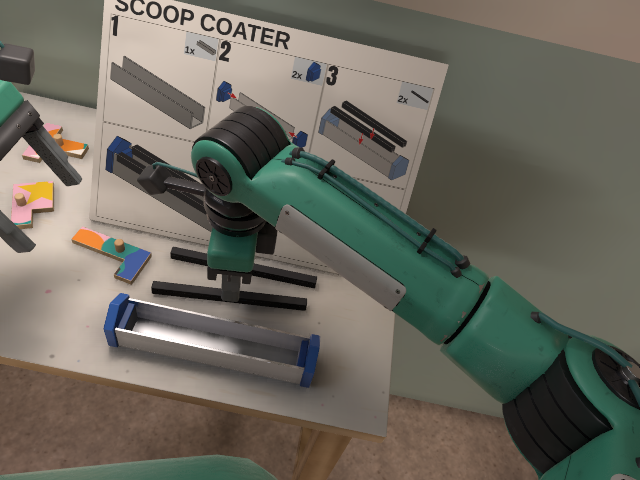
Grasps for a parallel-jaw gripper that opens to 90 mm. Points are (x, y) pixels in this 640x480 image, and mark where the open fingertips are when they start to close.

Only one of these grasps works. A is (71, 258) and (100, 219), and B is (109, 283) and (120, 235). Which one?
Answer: B

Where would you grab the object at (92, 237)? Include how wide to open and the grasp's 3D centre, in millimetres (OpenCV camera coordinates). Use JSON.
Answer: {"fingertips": [[91, 257], [143, 243]], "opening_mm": 67, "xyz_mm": [-270, 14, 723]}

